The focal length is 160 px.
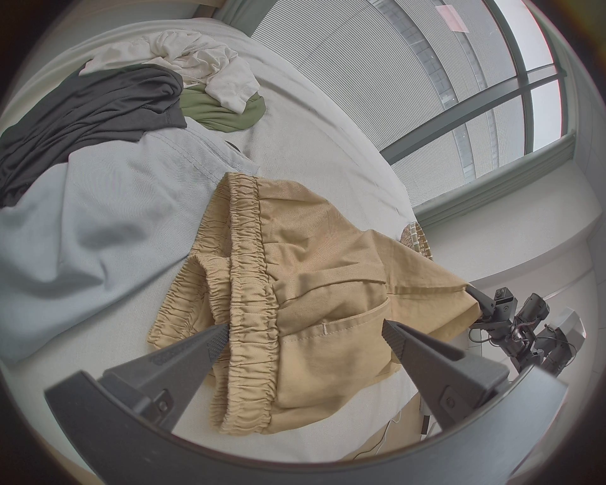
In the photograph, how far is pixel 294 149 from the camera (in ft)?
0.996

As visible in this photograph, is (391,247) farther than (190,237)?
Yes

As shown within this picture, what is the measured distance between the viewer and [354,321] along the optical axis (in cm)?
9.9

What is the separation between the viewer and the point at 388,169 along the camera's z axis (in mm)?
1012

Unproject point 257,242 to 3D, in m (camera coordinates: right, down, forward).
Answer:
(-0.038, 0.000, 0.136)

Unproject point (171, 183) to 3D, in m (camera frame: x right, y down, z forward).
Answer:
(-0.122, -0.055, 0.122)

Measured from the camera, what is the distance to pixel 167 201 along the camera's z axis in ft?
0.392

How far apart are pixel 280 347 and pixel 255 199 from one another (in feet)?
0.424

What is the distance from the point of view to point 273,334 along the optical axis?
8.6cm

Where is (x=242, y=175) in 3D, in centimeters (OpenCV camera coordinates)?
(-5.9, -6.7, 15.0)

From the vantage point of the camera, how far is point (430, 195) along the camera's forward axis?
1.423m

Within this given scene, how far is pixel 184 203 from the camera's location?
135 mm

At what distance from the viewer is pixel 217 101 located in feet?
0.611

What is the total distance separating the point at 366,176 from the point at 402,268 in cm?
41.7

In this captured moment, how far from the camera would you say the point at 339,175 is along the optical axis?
0.393 m

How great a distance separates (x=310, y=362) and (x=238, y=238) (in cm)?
10.6

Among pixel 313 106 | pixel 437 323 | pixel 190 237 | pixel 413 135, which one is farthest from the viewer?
pixel 413 135

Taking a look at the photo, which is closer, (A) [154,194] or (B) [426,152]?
(A) [154,194]

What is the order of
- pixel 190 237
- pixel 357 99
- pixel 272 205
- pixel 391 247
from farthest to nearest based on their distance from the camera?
pixel 357 99, pixel 391 247, pixel 272 205, pixel 190 237

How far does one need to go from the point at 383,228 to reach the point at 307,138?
0.342 meters

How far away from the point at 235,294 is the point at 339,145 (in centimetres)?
54.4

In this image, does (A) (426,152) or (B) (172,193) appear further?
(A) (426,152)

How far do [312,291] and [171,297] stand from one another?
0.107 meters
